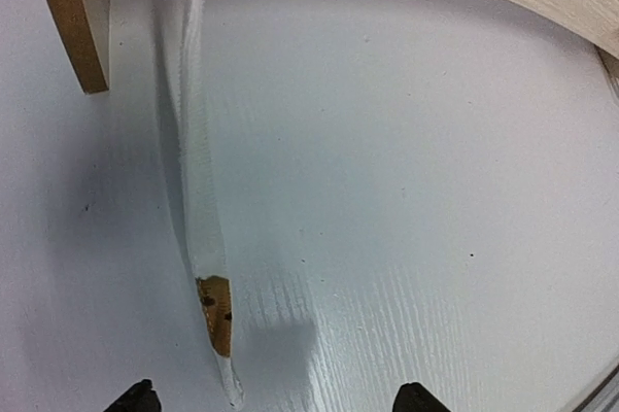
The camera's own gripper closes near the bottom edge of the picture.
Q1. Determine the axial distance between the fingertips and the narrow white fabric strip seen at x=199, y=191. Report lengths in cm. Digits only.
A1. 8.0

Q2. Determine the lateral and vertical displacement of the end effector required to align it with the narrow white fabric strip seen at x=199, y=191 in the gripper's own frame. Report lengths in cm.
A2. left: 3.5, then up: 3.7

